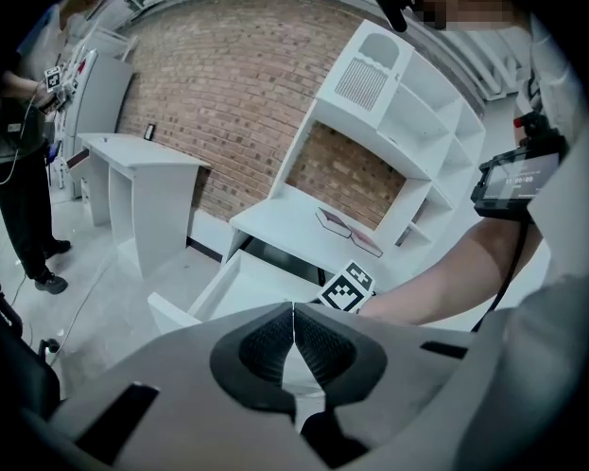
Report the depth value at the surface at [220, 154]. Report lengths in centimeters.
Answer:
85.8 cm
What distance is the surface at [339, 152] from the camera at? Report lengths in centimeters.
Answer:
81.2 cm
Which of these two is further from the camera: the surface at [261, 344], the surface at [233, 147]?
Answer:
the surface at [233, 147]
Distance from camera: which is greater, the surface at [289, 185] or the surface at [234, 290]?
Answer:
the surface at [289, 185]
